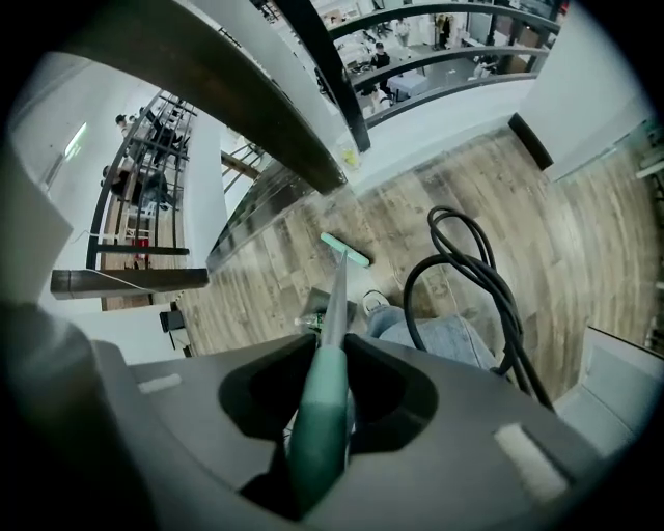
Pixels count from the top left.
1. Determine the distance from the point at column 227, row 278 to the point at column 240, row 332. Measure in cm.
roughly 45.8 cm
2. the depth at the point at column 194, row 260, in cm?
Roughly 124.0 cm from the viewpoint.
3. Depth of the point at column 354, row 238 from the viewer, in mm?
About 765 mm from the camera.
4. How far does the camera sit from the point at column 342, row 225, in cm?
Looks like 78.7 cm.
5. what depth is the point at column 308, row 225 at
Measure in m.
The depth is 0.862 m.
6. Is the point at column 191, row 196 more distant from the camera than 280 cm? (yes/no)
No
